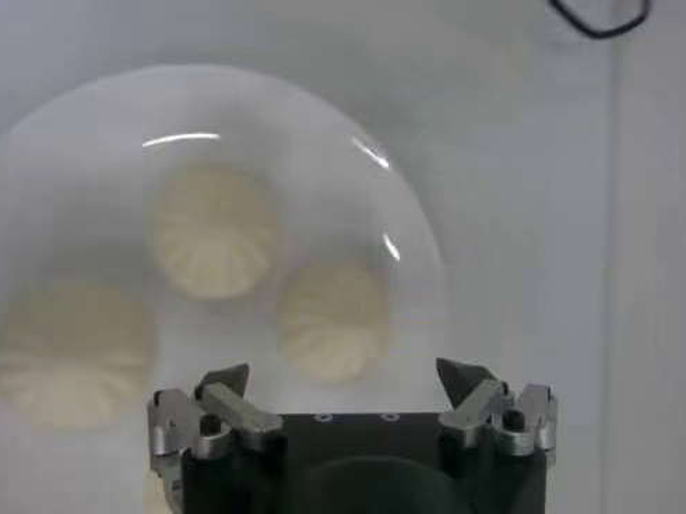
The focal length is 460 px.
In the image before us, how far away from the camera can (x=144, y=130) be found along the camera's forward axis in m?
0.265

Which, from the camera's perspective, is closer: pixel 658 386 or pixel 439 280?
pixel 439 280

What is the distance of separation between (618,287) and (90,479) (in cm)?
46.0

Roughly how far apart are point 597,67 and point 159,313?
0.438 m

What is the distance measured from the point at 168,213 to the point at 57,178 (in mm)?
61

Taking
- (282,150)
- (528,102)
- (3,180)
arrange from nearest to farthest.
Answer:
(3,180)
(282,150)
(528,102)

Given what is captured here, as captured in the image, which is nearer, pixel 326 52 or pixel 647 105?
pixel 326 52

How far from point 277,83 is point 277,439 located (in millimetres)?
218

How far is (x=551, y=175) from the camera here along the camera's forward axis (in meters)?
0.412

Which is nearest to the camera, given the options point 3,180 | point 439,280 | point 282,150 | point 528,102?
point 3,180

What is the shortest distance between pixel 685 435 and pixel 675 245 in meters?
0.198

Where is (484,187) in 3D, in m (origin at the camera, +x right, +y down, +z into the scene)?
(0.115, -0.056, 0.381)

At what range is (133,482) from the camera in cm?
26.5

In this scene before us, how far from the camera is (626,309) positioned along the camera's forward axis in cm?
44.9

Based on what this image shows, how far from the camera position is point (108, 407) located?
0.260 m

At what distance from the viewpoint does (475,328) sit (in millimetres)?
374

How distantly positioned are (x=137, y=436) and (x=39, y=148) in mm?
172

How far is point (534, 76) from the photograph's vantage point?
406mm

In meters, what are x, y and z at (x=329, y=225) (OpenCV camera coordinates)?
(-0.010, -0.021, 0.318)

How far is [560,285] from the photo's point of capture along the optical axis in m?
0.414

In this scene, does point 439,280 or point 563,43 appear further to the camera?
point 563,43

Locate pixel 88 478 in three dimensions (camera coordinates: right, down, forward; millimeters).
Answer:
(-147, 128, 255)

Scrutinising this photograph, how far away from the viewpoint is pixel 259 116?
0.289 m
